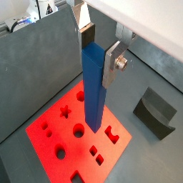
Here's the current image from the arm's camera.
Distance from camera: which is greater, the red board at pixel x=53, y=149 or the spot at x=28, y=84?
spot at x=28, y=84
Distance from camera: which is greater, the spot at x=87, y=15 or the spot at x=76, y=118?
spot at x=76, y=118
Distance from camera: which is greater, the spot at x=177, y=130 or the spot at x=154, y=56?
spot at x=154, y=56
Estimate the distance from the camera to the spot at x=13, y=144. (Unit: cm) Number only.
35.4
